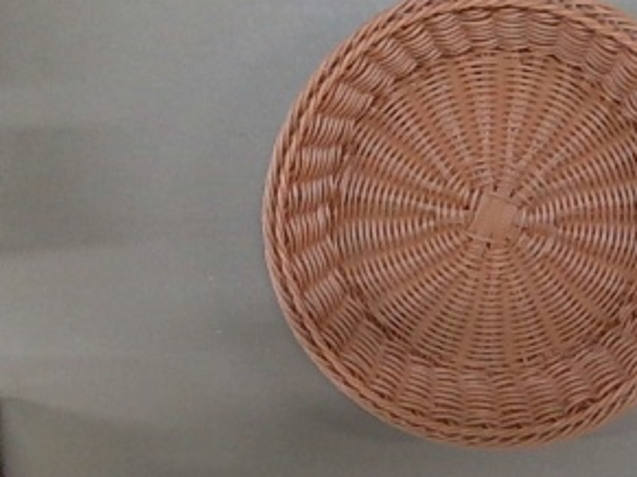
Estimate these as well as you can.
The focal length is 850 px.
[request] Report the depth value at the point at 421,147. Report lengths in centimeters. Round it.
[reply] Roughly 56 cm.
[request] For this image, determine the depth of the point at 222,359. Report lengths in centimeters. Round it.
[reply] Depth: 62 cm.
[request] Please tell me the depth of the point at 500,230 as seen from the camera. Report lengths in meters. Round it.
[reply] The camera is 0.56 m from the point at 500,230.
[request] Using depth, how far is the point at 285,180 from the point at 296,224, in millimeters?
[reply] They're about 31 mm apart.
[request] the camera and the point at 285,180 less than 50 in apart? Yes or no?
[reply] yes
